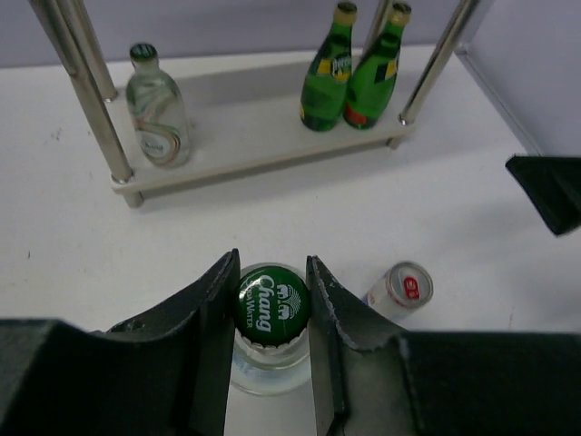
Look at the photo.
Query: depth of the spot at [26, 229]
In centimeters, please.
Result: 49.5 cm
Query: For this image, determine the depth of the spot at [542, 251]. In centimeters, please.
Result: 58.9 cm
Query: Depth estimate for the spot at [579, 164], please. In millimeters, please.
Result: 267 mm
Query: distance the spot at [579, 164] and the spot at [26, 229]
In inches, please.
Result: 25.0 in
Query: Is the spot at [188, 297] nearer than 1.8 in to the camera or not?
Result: No
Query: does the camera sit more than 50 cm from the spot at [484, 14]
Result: Yes
